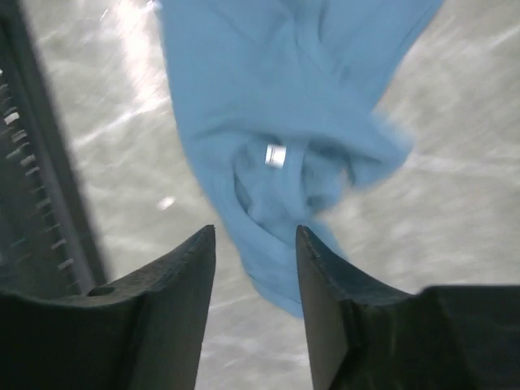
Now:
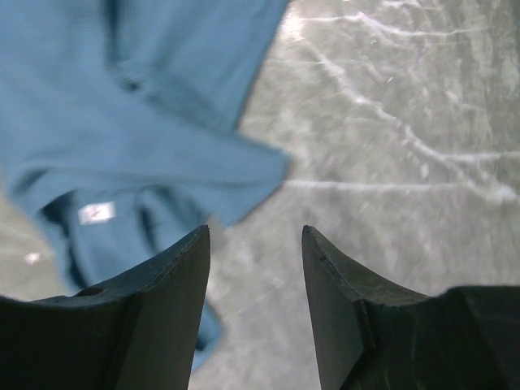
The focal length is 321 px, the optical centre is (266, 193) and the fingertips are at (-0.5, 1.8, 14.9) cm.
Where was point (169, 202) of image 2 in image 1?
[323, 163]
